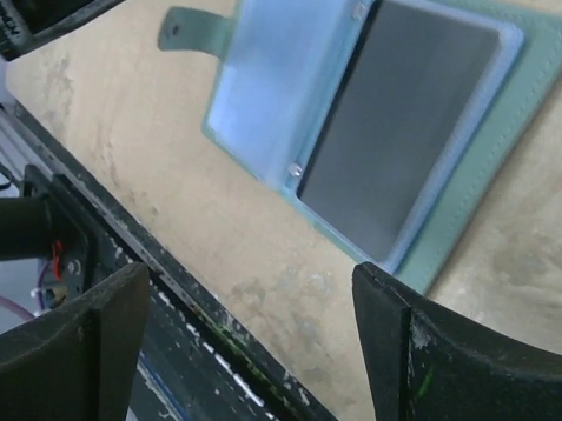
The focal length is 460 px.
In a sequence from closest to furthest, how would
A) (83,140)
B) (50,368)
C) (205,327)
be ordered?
(50,368) → (205,327) → (83,140)

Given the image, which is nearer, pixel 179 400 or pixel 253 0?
pixel 253 0

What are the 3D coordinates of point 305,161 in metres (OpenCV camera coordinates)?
(0.011, -0.021, 0.204)

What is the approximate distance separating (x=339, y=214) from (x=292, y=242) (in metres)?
0.041

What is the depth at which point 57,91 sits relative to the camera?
0.458 m

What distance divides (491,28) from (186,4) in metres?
0.195

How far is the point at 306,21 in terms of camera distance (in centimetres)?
20.0

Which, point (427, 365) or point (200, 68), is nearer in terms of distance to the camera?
point (427, 365)

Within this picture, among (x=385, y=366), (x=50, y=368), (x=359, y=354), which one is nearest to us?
(x=50, y=368)

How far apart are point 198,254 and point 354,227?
0.423 feet

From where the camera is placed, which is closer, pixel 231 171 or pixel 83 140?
pixel 231 171

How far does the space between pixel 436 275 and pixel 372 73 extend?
0.257ft

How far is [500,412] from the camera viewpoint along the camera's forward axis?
0.061 meters

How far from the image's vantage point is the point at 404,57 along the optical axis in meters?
0.166

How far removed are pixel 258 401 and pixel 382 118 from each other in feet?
0.532

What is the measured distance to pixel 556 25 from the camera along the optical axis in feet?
0.454

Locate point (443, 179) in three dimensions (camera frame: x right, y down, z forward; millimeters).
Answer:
(54, -10, 159)

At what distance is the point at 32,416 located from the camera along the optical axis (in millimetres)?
68

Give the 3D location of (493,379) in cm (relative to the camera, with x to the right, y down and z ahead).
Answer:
(2.8, 2.3, 6.3)

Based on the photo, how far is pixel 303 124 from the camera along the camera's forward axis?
0.204 metres

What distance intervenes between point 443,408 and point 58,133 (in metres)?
0.475

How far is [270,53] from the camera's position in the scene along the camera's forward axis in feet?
0.717

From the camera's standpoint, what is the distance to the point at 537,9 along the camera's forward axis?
144mm
